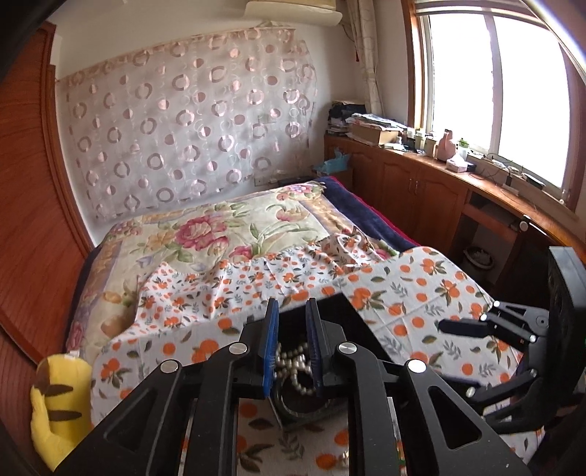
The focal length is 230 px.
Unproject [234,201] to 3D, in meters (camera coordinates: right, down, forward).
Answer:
(-0.336, -0.276, 1.263)

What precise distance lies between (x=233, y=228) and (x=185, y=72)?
1.451 m

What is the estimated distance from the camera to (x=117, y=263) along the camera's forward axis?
0.779 metres

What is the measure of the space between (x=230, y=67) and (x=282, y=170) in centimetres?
111.5

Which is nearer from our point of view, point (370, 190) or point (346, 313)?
point (346, 313)

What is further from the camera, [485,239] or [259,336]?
[485,239]

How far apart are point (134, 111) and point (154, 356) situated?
1917mm

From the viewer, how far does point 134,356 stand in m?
0.245

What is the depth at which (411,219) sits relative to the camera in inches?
56.33

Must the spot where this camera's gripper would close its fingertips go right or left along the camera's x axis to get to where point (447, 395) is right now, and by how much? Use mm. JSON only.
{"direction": "right", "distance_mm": 50}

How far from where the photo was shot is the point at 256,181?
2055mm

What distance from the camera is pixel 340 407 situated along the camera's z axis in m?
0.166

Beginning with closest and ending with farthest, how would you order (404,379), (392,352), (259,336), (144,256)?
(404,379)
(259,336)
(392,352)
(144,256)

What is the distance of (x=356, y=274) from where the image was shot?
0.376 m

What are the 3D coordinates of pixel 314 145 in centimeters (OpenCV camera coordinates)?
(21.7, -102.8, 205.3)

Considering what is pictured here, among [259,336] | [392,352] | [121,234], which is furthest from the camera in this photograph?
[121,234]

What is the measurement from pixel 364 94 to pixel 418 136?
2.352 ft

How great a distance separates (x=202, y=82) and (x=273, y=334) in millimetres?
2003

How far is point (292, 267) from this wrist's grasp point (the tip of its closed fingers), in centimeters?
67.1

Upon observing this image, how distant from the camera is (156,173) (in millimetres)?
1595

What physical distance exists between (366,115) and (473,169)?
3.159ft

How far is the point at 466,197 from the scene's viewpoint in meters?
0.970

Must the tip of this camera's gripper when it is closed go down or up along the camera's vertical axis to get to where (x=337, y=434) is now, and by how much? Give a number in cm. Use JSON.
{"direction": "down", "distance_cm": 16.4}

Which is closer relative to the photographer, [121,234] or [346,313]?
[346,313]

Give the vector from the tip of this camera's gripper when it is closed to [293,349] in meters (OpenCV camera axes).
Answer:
(0.001, 0.088, 0.127)

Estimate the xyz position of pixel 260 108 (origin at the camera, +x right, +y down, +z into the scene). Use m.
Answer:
(-0.282, -1.219, 1.672)

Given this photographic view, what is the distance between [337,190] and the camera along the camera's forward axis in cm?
130.7
